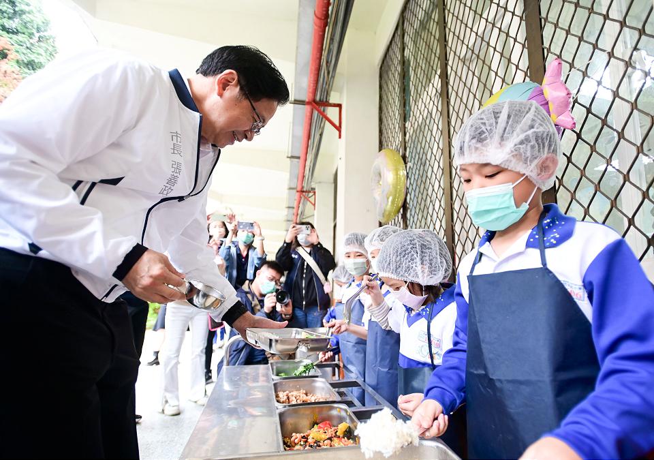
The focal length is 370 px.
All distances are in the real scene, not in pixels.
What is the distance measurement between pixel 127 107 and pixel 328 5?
2597mm

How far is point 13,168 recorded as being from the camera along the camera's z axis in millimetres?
711

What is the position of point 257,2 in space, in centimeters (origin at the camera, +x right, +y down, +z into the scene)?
(-80, -262, 425)

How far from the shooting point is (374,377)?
2074 millimetres

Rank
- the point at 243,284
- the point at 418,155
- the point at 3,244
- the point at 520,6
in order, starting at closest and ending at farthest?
the point at 3,244, the point at 520,6, the point at 418,155, the point at 243,284

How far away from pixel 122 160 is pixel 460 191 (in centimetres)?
225

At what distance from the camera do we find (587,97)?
5.12 feet

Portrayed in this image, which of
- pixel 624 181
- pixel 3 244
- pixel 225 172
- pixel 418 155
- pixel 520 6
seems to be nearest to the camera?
pixel 3 244

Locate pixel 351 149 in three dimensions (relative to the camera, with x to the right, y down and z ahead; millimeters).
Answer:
(302, -1003, 4602)

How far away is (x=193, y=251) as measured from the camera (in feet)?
4.86

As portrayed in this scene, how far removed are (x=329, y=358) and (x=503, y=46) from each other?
2.43 metres

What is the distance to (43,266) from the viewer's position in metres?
0.75

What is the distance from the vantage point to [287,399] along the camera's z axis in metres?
1.76

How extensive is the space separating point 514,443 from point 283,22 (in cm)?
496

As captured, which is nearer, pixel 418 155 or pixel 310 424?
pixel 310 424

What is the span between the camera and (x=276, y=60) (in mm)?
4941

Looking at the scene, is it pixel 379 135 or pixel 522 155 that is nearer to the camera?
pixel 522 155

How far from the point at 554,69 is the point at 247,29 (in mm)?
4102

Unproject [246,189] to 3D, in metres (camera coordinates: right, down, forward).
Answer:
(-2.33, -1.18, 10.65)

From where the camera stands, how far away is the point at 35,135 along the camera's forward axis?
734 mm

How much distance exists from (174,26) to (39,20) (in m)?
2.10

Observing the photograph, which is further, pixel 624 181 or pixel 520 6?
pixel 520 6

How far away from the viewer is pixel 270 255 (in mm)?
20797
